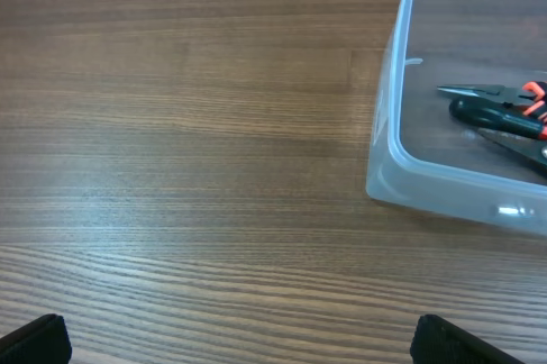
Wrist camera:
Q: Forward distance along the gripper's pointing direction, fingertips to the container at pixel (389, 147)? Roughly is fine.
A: 15 centimeters
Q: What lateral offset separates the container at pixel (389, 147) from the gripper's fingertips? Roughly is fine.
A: 9 centimeters right
